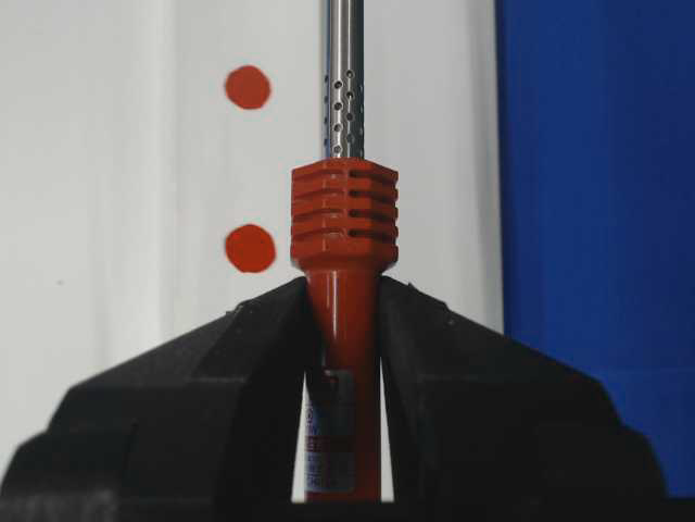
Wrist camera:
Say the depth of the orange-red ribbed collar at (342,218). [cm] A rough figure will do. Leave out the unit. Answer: 15
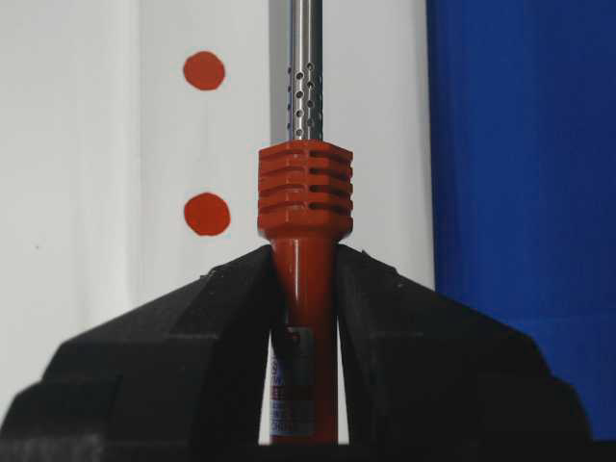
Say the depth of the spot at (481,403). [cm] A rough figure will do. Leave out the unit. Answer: 7
